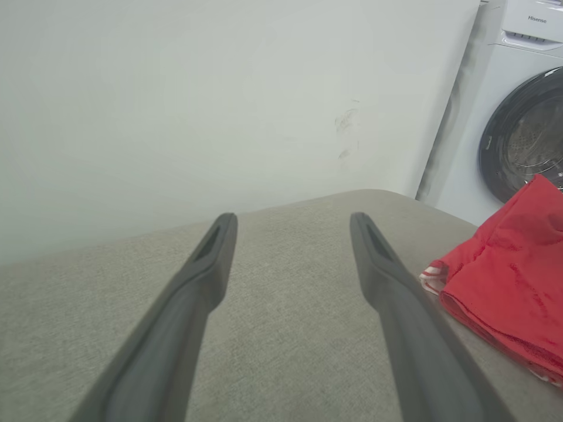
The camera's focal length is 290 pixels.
**How much farther into the scene does the washer at (549, 141) lie than the point at (74, 366)?**
67 cm.

**Find out if the point at (267, 393) is farther than 50 cm from the camera
Yes or no?**
No.

**Who is nearer to the camera, the point at (265, 184) or the point at (230, 341)?**
The point at (230, 341).

**What's the depth of the point at (333, 310) in this frame?**
27 cm.

**Estimate, in the real 3D scene, the distance from the point at (348, 54) to the point at (529, 358).**
67 cm.

